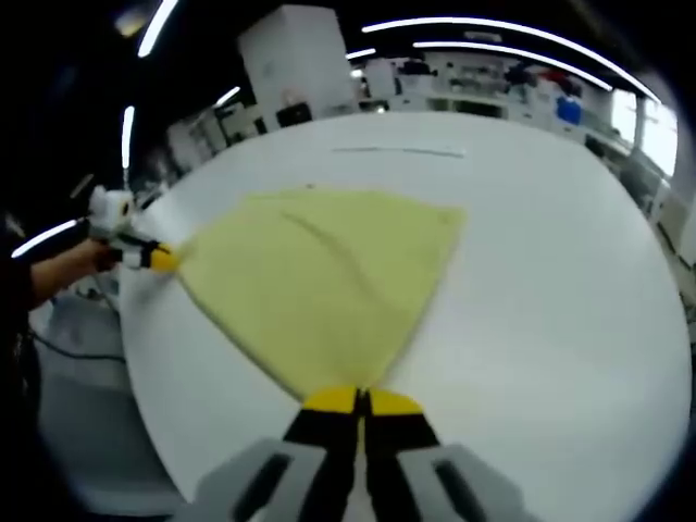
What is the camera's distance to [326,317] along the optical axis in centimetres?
15.1

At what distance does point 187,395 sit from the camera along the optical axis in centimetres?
13.5

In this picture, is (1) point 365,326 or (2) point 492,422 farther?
(1) point 365,326

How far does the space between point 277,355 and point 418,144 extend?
1.517ft

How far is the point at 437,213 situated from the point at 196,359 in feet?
0.877

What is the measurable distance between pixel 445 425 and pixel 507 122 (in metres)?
0.961

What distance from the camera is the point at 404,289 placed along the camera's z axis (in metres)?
0.155

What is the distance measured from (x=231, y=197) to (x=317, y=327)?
42.7cm

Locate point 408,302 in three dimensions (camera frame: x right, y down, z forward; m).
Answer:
(0.034, 0.014, 0.148)

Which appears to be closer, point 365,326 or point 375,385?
point 375,385

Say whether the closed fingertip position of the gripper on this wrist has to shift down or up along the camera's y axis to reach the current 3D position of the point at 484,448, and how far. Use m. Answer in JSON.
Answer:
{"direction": "down", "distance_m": 0.035}

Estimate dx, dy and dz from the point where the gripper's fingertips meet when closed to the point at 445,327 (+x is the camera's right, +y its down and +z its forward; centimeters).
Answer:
(4.6, -2.5, 1.2)

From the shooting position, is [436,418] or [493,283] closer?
[436,418]

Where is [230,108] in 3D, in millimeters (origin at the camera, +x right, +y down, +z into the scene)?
(-3206, -4364, 3802)

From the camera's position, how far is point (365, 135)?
1.718 feet

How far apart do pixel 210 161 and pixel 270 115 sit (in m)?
1.786

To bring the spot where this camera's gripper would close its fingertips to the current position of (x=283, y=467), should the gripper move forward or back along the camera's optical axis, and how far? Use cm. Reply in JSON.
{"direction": "back", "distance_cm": 7.8}

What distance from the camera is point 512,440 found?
81 millimetres

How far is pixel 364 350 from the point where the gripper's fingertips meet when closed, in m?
0.016

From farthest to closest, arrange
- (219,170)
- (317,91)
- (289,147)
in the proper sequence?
(317,91) > (219,170) > (289,147)

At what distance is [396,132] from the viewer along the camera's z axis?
50.7cm

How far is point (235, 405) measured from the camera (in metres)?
0.127

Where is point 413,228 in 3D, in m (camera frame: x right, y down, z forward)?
(0.051, -0.047, 0.198)

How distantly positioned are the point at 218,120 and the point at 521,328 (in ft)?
22.245

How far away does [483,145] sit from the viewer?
0.370 metres

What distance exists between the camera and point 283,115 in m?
2.100

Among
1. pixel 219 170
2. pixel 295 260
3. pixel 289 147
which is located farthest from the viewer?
pixel 219 170
